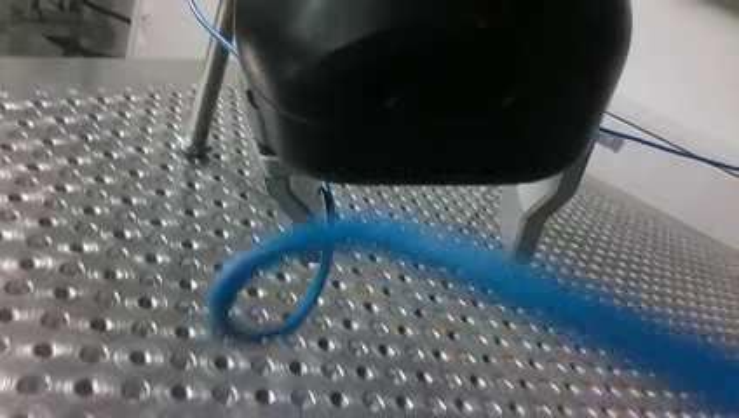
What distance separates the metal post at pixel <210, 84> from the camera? Approx. 0.297 metres.
